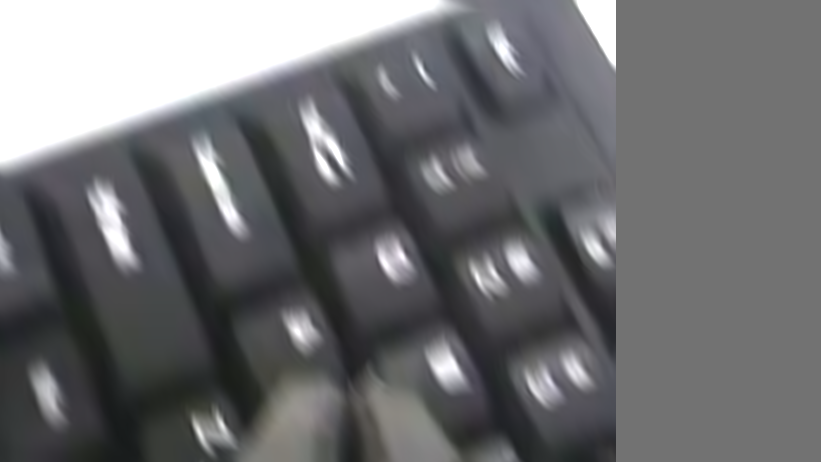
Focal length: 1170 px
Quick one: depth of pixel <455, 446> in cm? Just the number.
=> 18.3
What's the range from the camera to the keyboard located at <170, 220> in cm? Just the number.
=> 19.5
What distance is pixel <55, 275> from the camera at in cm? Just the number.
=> 19.1
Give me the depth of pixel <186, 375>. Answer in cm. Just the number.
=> 18.4
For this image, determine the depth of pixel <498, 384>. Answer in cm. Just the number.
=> 18.7
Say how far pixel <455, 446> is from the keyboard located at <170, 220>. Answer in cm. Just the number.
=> 5.9
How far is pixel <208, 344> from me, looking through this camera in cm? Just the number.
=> 18.7
